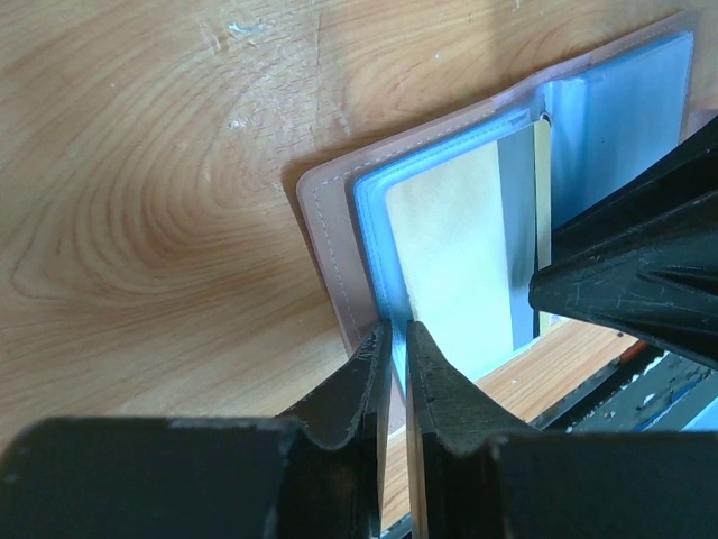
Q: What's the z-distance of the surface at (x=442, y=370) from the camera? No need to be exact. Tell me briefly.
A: From the viewpoint of this photo, the surface at (x=442, y=370) is 10 cm away.
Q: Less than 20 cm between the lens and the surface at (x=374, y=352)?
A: yes
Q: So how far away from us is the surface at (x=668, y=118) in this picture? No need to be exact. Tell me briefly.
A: From the viewpoint of this photo, the surface at (x=668, y=118) is 17 cm away.
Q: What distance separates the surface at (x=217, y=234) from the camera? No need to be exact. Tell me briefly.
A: From the lens, the surface at (x=217, y=234) is about 12 cm away.
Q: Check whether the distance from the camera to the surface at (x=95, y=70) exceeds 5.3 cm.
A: yes
